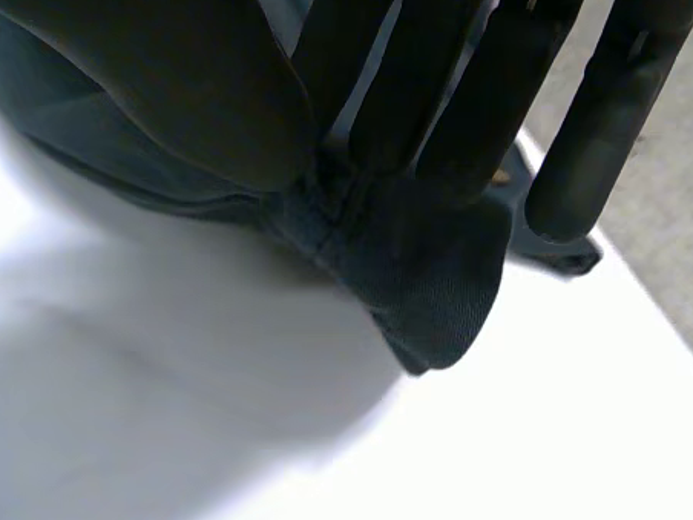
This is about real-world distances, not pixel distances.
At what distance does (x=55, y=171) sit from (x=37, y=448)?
0.079 m

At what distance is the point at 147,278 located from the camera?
175mm

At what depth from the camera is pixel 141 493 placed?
14.2 centimetres

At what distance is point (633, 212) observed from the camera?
0.545 meters

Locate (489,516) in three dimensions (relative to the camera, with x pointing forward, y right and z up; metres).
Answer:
(0.214, 0.050, -0.089)

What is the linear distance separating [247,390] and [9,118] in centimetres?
10.2

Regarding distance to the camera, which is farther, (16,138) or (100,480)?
(16,138)

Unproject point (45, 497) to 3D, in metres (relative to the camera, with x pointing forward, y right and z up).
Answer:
(0.129, -0.061, -0.048)

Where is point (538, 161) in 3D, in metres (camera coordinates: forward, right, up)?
(0.552, 0.180, 0.092)

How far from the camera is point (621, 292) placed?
1.573 feet

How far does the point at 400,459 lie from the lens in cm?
20.1

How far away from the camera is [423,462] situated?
0.208 meters

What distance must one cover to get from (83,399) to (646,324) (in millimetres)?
447

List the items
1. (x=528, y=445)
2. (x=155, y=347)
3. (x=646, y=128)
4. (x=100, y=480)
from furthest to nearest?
(x=646, y=128) → (x=528, y=445) → (x=155, y=347) → (x=100, y=480)

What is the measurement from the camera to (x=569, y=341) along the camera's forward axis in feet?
1.143

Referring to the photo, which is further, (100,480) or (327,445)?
(327,445)

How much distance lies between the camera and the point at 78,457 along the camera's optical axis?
13.7 cm

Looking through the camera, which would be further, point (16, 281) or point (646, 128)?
point (646, 128)

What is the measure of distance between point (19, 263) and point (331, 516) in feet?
0.346

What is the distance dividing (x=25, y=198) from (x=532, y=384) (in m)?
0.227

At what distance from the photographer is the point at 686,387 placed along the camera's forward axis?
453mm

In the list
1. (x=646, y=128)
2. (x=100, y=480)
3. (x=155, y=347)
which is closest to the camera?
(x=100, y=480)

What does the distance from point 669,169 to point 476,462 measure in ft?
1.354
